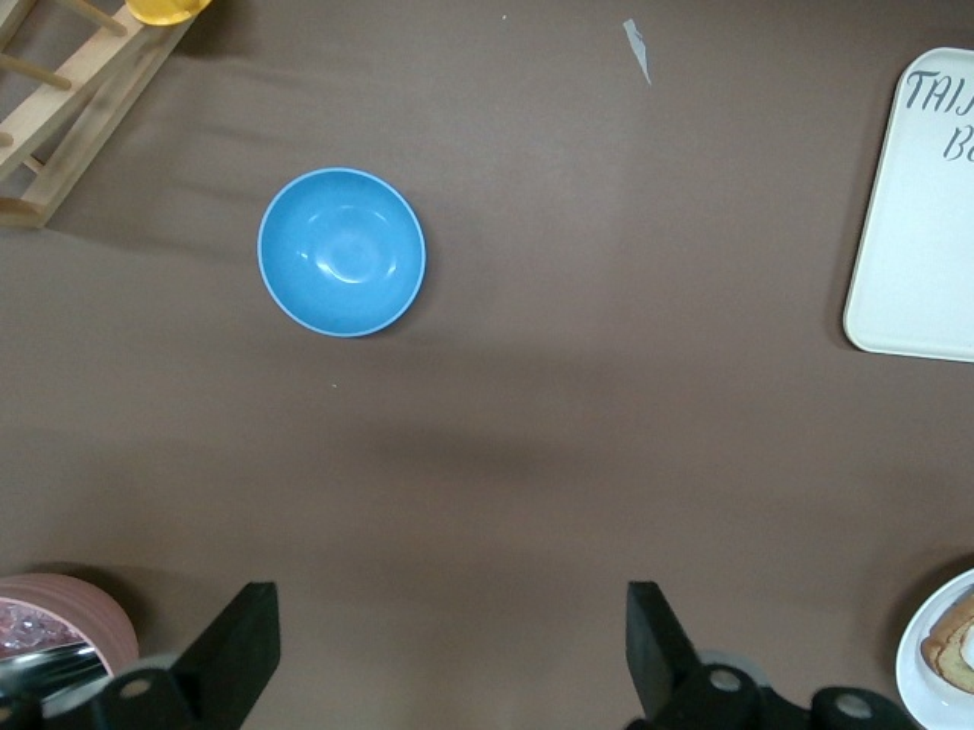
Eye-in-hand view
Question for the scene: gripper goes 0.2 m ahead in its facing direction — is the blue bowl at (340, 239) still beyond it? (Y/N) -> Y
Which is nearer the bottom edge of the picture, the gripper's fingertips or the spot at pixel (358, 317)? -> The gripper's fingertips are closer to the bottom edge than the spot at pixel (358, 317).
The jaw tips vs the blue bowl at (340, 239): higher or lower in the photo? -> The jaw tips are lower in the photo.
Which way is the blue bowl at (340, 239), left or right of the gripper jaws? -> The blue bowl at (340, 239)? left.
